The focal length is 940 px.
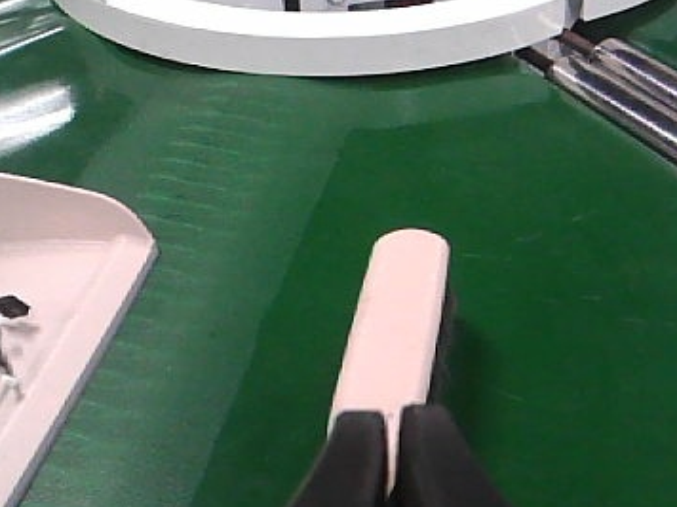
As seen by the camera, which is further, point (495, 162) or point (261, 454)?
point (495, 162)

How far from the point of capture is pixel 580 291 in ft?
1.626

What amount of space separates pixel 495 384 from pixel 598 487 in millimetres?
71

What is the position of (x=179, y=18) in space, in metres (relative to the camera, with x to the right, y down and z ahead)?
(-0.115, -0.172, 0.694)

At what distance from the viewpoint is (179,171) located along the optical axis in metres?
0.605

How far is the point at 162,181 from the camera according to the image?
59.8cm

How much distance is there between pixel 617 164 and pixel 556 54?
0.154 metres

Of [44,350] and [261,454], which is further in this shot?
[44,350]

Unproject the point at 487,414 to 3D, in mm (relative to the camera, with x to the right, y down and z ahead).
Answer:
(69, 75, 435)

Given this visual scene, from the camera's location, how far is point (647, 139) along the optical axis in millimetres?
607

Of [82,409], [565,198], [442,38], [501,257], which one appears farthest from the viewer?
[442,38]

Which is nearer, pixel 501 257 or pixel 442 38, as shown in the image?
pixel 501 257

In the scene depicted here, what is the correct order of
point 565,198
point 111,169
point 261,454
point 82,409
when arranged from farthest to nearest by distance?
point 111,169
point 565,198
point 82,409
point 261,454

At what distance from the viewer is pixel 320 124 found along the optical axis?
0.641 m

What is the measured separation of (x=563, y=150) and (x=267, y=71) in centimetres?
22.5

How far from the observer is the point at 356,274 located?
0.518m

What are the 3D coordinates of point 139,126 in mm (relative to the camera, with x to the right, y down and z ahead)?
(-135, -87, 652)

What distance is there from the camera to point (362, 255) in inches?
20.92

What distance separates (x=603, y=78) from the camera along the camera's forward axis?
2.211 ft

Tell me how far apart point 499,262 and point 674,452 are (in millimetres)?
148

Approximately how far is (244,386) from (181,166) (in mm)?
202

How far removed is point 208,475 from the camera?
419mm

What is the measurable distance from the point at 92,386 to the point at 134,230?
0.109 m
